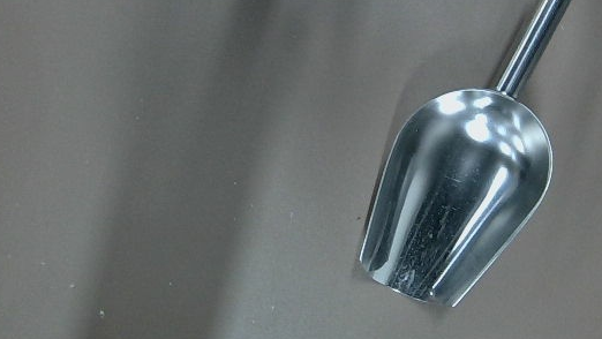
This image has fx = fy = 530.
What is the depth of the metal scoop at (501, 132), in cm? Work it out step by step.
True span ~ 7.8 cm
Edges: (451, 92), (550, 172)
Apparent span = sqrt((550 - 451)**2 + (172 - 92)**2) = 127 px
Depth = focal length * true span / apparent span = 530 * 7.8 / 127 = 32.6 cm
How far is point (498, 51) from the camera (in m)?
0.364
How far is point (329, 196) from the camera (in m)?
0.361
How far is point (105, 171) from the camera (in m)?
0.354
